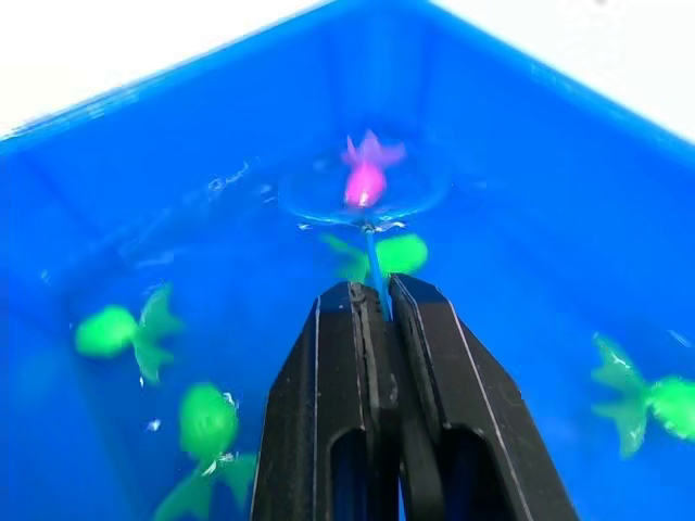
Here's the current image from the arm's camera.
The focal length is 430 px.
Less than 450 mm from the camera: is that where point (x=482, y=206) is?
yes

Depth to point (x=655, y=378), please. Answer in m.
approximately 0.142 m

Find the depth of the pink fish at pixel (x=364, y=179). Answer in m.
approximately 0.190 m

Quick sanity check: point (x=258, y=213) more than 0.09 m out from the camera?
yes

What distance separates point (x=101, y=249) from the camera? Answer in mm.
approximately 178 mm

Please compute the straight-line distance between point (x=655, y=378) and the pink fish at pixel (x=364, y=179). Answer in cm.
approximately 13.2 cm

